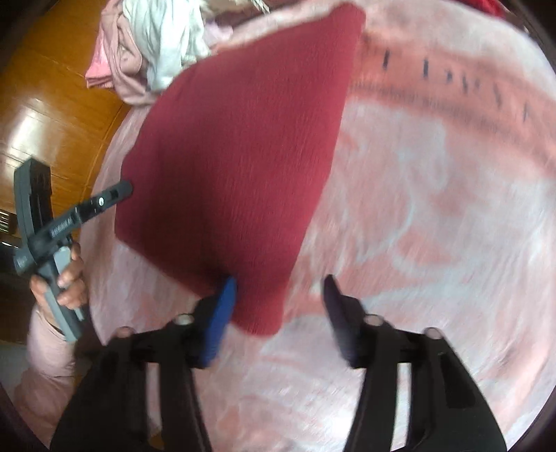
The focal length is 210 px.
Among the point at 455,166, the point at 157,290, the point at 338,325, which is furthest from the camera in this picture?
the point at 157,290

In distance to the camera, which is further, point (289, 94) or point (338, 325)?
point (289, 94)

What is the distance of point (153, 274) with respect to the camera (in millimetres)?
236

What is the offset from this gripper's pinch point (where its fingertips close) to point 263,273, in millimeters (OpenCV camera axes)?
(-9, -12, -14)

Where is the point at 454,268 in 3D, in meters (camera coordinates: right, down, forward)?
(0.116, 0.027, 0.105)

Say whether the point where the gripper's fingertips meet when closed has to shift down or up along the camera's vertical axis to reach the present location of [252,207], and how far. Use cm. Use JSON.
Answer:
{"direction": "up", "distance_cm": 4.8}

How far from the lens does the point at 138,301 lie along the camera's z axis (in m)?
0.25

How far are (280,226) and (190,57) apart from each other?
0.41 m

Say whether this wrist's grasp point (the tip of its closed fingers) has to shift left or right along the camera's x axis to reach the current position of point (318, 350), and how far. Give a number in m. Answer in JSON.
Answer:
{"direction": "right", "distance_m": 0.028}

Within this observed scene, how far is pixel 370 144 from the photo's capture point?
147mm

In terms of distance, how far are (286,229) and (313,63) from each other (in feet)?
0.38

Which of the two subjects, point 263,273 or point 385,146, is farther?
point 385,146

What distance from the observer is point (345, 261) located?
141 millimetres

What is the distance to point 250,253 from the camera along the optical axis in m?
0.12

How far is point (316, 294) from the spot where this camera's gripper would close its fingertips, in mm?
32

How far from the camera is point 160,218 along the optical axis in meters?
0.16

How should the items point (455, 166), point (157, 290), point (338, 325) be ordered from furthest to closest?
point (157, 290) → point (455, 166) → point (338, 325)

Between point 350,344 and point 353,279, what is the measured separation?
0.07 metres

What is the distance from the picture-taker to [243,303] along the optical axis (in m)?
0.12

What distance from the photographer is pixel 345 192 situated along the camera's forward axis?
0.15 m

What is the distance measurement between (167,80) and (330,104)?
36.3 centimetres

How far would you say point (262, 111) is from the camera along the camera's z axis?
11.9 cm

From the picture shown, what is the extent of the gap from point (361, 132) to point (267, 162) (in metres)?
0.09

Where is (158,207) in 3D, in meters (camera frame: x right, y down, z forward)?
(-0.100, -0.017, 0.158)

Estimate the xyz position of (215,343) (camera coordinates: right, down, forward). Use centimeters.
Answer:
(-2.5, 4.6, 7.5)

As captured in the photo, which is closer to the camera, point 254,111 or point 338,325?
point 338,325

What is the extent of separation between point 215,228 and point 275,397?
146 millimetres
